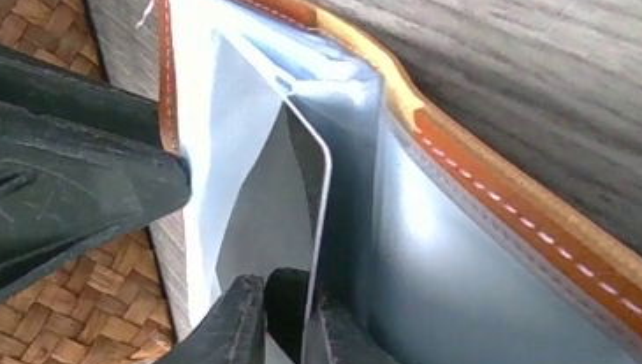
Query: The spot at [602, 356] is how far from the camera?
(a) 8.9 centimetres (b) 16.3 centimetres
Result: (a)
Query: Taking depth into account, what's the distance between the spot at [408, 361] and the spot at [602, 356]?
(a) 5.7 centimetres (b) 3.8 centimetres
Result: (b)
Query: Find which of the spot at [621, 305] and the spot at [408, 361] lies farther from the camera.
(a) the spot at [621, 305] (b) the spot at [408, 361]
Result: (b)
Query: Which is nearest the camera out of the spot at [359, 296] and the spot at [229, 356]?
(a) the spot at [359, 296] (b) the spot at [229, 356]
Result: (b)
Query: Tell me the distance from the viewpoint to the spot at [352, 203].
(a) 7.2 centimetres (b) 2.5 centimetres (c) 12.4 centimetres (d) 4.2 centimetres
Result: (c)
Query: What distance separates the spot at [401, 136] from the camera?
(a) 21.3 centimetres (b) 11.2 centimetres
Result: (b)
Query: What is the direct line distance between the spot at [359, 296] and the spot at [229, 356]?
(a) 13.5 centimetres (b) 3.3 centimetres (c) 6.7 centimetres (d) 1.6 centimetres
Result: (b)
